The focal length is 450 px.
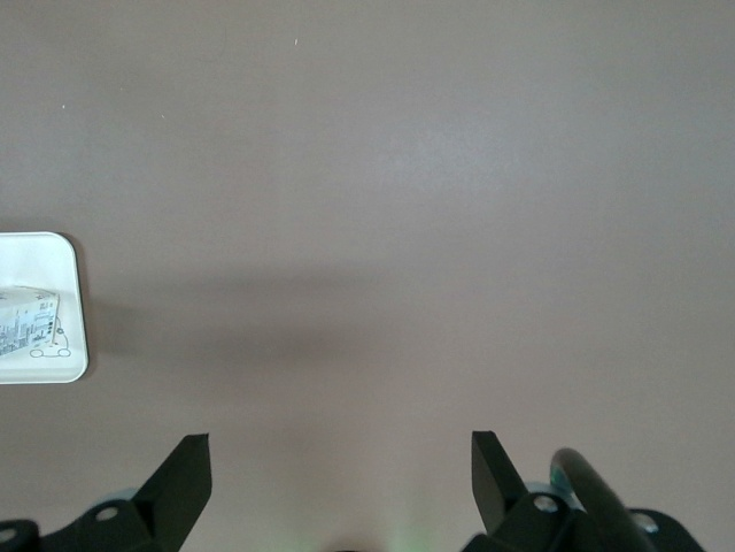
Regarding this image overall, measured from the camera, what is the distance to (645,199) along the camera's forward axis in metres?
0.600

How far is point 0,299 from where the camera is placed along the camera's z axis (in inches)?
21.86

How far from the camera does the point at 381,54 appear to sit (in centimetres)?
57.6

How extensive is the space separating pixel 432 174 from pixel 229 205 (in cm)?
28.1

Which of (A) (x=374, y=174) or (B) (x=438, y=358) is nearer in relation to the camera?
(A) (x=374, y=174)

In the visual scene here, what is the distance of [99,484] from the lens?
684mm

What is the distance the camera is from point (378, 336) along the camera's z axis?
637mm

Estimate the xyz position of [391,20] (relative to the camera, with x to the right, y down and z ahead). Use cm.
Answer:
(2.7, -33.2, 56.9)

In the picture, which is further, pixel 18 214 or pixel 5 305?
pixel 18 214

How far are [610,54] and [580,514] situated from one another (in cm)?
63.6

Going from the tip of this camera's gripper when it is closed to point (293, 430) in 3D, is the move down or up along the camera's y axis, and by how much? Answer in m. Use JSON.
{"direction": "down", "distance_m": 0.169}

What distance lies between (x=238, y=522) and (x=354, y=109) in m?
0.642

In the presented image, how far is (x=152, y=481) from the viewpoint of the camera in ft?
0.388

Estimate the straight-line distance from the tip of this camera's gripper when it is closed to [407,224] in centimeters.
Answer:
47.1

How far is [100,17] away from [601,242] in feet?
2.402

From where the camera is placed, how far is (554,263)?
2.022 feet

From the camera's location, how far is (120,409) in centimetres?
66.3

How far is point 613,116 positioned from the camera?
0.583 m

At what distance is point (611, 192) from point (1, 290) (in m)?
0.852

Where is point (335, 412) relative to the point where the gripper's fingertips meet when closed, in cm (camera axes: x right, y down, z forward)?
(-4.0, 13.9, 49.3)

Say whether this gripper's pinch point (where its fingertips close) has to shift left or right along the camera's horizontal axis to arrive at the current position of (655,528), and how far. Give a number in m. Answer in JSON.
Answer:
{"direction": "right", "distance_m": 0.071}

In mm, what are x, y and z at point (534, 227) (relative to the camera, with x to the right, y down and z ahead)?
(225, -69, 609)

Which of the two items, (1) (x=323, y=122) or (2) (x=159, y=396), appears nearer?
(1) (x=323, y=122)

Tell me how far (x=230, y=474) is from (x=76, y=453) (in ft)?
0.785

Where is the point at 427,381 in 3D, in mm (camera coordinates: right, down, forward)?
(84, 150, 647)
